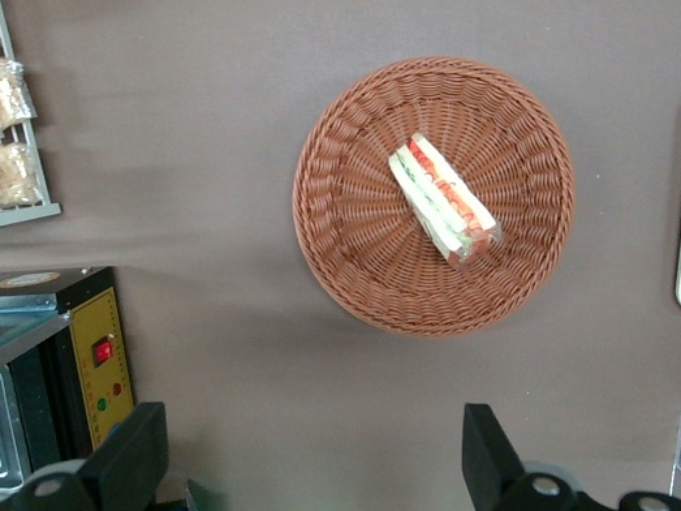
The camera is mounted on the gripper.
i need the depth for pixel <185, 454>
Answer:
66.4 cm
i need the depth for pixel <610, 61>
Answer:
53.7 cm
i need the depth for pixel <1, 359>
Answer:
41.4 cm
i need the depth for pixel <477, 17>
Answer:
53.5 cm
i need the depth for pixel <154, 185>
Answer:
59.2 cm
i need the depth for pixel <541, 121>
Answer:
50.2 cm
